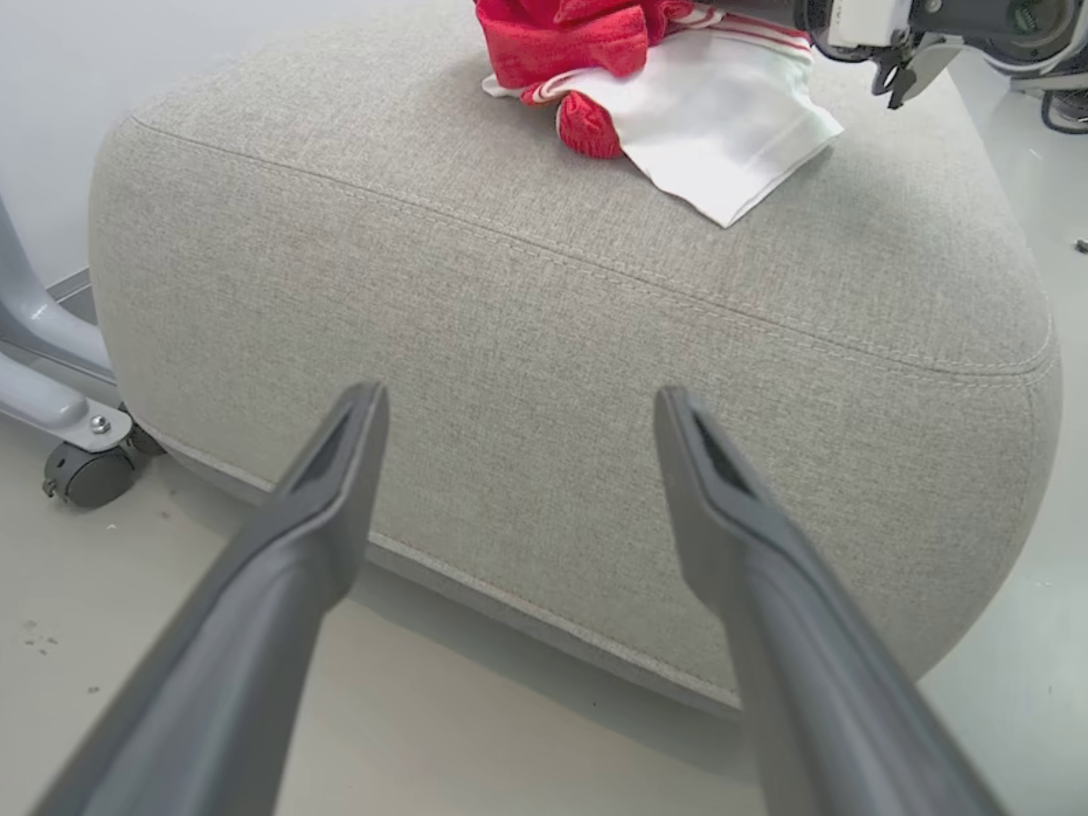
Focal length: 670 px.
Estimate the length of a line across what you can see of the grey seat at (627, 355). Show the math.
Physical span ≈ 51.1 cm
Edges: (89, 262), (1055, 429)
Span in the image = √((1055 − 89)² + (429 − 262)²) = 980 px
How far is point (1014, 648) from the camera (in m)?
0.546
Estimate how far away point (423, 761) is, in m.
0.426
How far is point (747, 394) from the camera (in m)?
0.280
